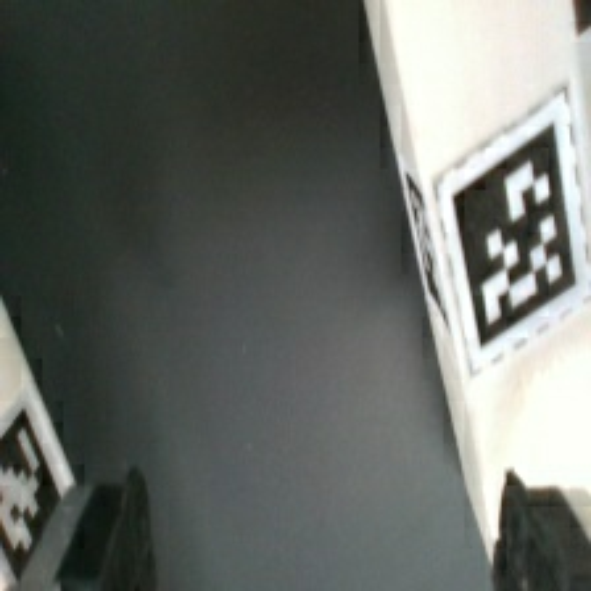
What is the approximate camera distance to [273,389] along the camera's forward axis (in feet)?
0.402

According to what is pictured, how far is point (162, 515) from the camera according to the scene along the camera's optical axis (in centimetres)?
13.2

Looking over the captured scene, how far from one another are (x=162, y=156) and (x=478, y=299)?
0.080 m

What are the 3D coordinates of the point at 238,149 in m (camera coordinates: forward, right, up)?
(0.110, -0.016, 0.021)

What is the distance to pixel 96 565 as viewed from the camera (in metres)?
0.066

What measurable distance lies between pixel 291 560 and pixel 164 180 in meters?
0.076

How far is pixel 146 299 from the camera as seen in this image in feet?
0.388

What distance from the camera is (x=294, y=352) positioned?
120mm

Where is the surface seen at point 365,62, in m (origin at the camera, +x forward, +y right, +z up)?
(0.105, 0.016, 0.032)

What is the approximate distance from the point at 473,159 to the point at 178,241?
0.075 meters

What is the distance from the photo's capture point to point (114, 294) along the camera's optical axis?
118 mm

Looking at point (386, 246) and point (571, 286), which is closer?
point (571, 286)

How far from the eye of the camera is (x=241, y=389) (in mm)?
123

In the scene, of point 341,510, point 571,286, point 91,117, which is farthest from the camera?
point 341,510

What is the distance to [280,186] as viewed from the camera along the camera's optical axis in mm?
111

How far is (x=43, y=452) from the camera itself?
0.397 feet

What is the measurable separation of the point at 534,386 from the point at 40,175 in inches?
4.95

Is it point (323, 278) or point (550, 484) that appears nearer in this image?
point (550, 484)

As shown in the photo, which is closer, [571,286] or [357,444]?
[571,286]

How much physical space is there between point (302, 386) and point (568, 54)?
0.078 metres

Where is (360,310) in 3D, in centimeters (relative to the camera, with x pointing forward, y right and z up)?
(11.7, 1.7, -0.3)

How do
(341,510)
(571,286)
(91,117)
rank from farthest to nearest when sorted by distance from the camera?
(341,510) > (91,117) > (571,286)

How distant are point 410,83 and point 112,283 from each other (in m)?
0.086
